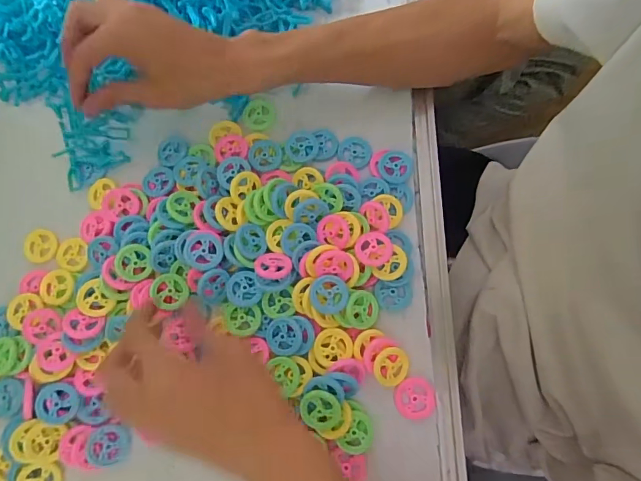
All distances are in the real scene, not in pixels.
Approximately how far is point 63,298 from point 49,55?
22.7 cm

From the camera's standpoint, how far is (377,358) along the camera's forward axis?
32.9 centimetres

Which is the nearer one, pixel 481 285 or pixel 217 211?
pixel 217 211

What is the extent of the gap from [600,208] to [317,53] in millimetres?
253

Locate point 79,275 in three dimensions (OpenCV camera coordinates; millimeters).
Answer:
(-203, 29, 364)

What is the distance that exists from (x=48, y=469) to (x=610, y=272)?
1.488 feet

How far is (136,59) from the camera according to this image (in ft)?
1.000

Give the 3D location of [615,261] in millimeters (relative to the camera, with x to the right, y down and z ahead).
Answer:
(228, 16, 334)

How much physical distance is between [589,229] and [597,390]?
0.123 meters

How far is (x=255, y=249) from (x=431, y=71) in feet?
0.693

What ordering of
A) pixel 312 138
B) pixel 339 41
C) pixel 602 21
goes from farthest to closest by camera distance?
pixel 312 138 > pixel 339 41 > pixel 602 21

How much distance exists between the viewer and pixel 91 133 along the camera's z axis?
39.0 cm

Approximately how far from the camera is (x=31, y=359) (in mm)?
337

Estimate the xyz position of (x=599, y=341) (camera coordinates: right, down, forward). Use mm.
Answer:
(214, 78, 332)

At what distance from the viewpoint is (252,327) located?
1.126ft

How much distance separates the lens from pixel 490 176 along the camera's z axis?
21.19 inches

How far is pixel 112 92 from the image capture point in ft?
1.077

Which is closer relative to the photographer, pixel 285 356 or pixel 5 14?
pixel 285 356

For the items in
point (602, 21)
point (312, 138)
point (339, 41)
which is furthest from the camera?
point (312, 138)

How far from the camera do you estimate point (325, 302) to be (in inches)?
12.97

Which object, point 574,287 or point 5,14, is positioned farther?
point 5,14

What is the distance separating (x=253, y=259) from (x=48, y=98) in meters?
0.255

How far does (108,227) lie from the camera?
36.5 centimetres
